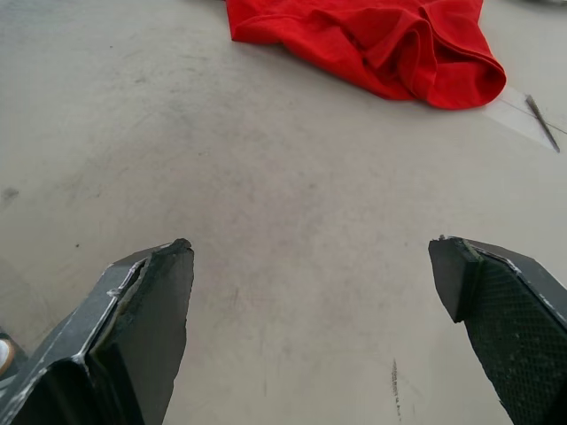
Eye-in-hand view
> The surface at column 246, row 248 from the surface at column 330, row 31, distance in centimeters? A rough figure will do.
23 centimeters
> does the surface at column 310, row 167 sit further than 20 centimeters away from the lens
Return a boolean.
true
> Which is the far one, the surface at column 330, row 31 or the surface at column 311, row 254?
the surface at column 330, row 31
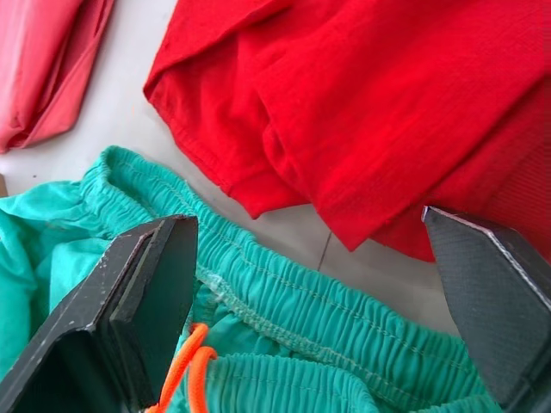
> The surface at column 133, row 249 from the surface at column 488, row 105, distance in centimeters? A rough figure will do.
10 centimeters
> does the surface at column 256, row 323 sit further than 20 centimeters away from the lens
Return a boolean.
false
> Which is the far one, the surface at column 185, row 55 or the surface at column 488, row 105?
the surface at column 185, row 55
